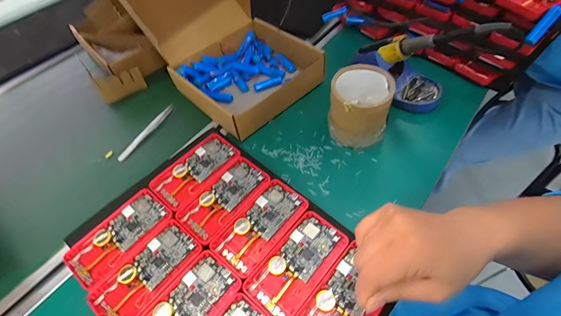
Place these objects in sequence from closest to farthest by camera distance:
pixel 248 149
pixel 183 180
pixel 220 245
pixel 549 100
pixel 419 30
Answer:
pixel 220 245 → pixel 183 180 → pixel 248 149 → pixel 419 30 → pixel 549 100

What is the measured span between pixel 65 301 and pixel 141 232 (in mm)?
197

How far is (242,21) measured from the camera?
0.617m

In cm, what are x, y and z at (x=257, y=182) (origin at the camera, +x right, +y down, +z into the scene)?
(-3.1, 3.4, 40.8)

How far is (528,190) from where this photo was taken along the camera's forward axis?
0.951m

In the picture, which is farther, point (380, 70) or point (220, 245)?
point (380, 70)

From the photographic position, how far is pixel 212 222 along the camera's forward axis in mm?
377

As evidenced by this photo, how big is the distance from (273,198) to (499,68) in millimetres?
425

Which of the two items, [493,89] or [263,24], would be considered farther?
[263,24]

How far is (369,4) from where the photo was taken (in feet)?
1.983

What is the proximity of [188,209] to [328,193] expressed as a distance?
0.187m

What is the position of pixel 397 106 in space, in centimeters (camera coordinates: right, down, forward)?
(19.1, -8.4, 49.2)

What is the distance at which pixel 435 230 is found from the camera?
24.0 centimetres

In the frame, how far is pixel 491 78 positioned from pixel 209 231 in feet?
1.679

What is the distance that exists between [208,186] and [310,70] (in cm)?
25.5

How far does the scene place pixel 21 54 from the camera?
646 millimetres

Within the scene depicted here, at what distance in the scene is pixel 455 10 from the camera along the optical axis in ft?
1.602

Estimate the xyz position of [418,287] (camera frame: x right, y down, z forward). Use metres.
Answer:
(0.104, 0.097, 0.226)

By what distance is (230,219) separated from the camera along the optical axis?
1.240 ft

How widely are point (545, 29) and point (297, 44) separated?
0.348 meters

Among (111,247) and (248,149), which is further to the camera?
(248,149)

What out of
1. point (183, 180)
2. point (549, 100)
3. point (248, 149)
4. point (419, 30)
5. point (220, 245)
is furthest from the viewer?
point (549, 100)

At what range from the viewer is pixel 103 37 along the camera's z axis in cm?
58.5
